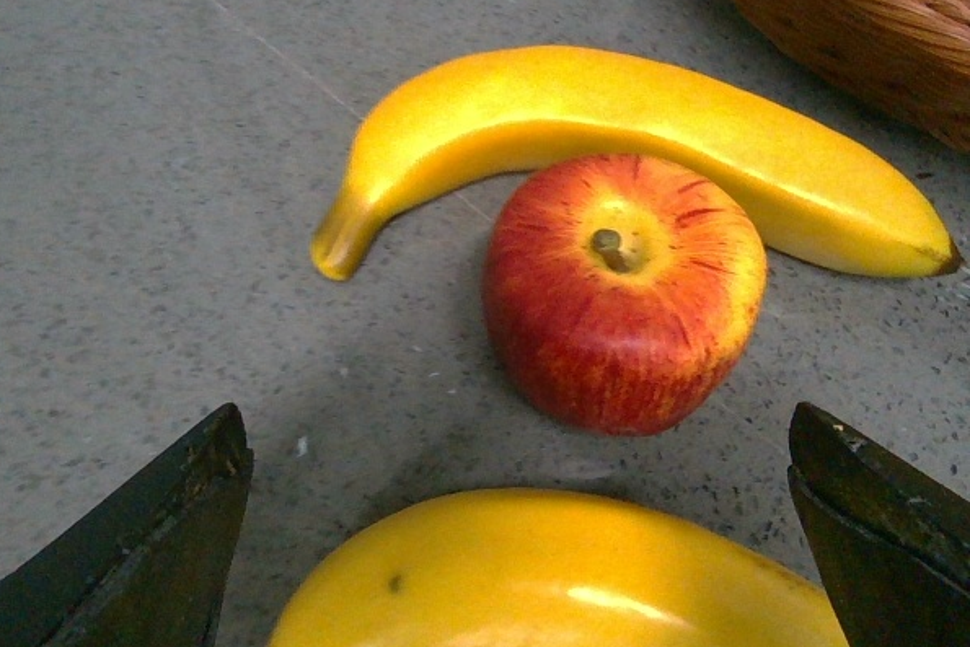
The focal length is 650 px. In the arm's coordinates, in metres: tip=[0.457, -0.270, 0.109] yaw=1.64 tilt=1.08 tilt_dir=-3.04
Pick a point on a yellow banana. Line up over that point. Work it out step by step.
Yellow banana: at (519, 572)
Spot straight below the gripper: (495, 498)
Error right in the picture ~ 0.005 m
Error up in the picture ~ -0.016 m
Picture right, in the arm's axes = (cos(yaw), sin(yaw)) = (cos(1.64), sin(1.64)) = (-0.069, 0.998)
Picture up, in the arm's axes = (-sin(yaw), cos(yaw)) = (-0.998, -0.069)
Move = error right * picture right + error up * picture up = 0.005 * (-0.069, 0.998) + (-0.016) * (-0.998, -0.069) = (0.016, 0.006) m
Goal = tip + move = (0.457, -0.270) + (0.016, 0.006) = (0.473, -0.264) m
Distance to move = sqrt(0.016**2 + 0.006**2) = 0.017 m
Lined up before the move (within 0.02 m)? 0.017 < 0.02, so yes
